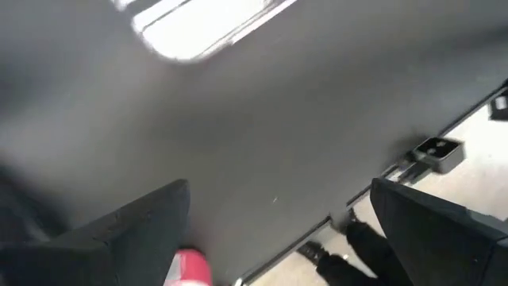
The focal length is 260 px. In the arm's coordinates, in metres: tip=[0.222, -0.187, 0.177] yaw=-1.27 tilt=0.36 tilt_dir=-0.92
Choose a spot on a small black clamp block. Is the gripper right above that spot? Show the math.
Small black clamp block: pixel (440, 152)
Where the gripper would land: (208, 126)
Error right in the picture: about 0.293 m
Error up in the picture: about -0.043 m
Picture right, in the arm's axes = (cos(yaw), sin(yaw)) = (cos(-1.27), sin(-1.27)) = (0.296, -0.955)
Picture up, in the arm's axes = (-sin(yaw), cos(yaw)) = (0.955, 0.296)
Move = error right * picture right + error up * picture up = 0.293 * (0.296, -0.955) + (-0.043) * (0.955, 0.296) = (0.046, -0.293) m
Goal = tip + move = (0.222, -0.187) + (0.046, -0.293) = (0.268, -0.480) m
Length of the move = sqrt(0.046^2 + (-0.293)^2) = 0.297 m
Lined up (within 0.02 m)? 0.297 >= 0.02, so no
